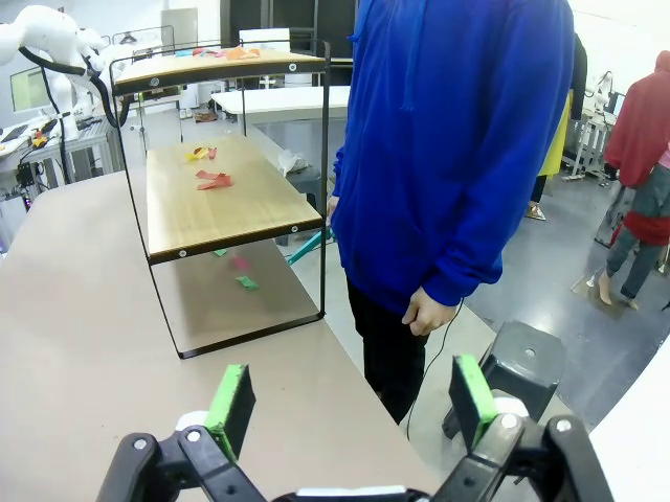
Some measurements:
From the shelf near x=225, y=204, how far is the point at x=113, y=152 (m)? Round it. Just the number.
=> 2.2
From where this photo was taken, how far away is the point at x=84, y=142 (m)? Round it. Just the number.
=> 1.8
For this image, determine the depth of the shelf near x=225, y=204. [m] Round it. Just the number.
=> 0.5
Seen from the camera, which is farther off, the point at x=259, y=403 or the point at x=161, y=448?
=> point at x=259, y=403
